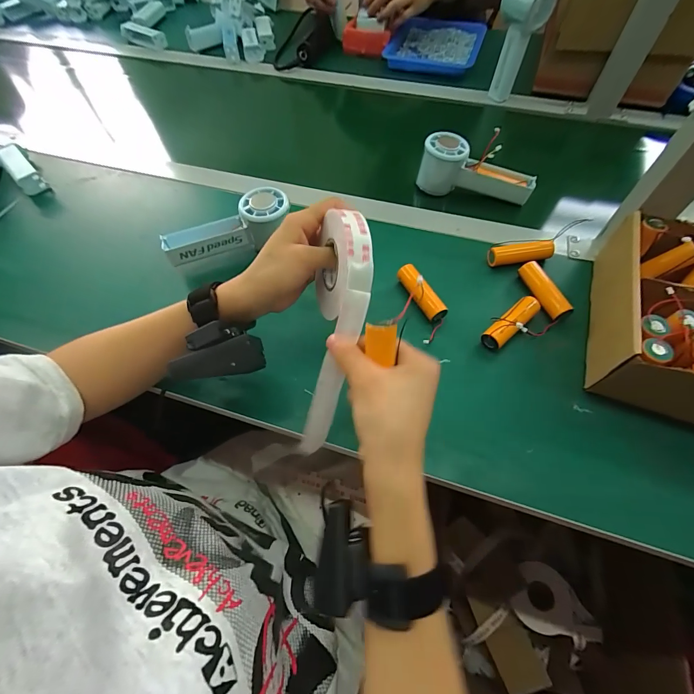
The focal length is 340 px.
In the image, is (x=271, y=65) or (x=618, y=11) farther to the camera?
(x=271, y=65)

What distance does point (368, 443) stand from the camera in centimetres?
21.8

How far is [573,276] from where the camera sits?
16.18 inches

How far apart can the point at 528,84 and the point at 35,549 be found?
834mm

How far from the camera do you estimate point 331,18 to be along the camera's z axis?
696mm

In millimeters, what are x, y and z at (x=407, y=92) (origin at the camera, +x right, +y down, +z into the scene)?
(113, -476, 642)

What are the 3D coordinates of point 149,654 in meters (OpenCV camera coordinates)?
(-0.090, 0.141, 0.157)

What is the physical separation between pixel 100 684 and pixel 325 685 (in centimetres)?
15.7

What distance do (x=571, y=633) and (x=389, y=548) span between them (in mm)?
614

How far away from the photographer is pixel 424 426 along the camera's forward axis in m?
0.214

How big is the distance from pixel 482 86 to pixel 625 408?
597 millimetres

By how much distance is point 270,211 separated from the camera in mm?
387

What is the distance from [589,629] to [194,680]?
0.707m

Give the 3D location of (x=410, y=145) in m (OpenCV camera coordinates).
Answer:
(0.174, -0.553, 0.946)

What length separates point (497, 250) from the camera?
397mm

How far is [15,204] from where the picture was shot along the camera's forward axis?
490 mm

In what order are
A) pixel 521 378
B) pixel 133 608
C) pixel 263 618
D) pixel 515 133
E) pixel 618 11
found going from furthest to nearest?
pixel 515 133
pixel 618 11
pixel 521 378
pixel 263 618
pixel 133 608

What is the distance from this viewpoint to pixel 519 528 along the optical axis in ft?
2.230

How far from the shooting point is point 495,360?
35.1 cm

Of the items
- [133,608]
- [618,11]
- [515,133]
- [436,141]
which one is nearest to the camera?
[133,608]

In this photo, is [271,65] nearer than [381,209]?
No

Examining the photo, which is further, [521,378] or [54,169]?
[54,169]
